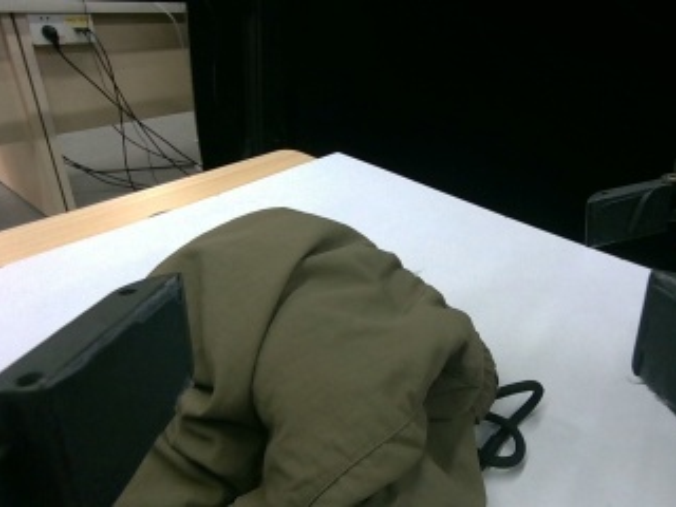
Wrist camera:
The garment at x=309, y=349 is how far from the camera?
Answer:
Around 0.19 m.
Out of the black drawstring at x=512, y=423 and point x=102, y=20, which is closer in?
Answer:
The black drawstring at x=512, y=423 is nearer.
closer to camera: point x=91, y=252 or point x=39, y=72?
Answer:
Point x=91, y=252, by the look of it.
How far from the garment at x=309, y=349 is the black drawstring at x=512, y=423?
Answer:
It's about 0.15 m.
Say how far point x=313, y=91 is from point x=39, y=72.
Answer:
About 0.81 m apart.
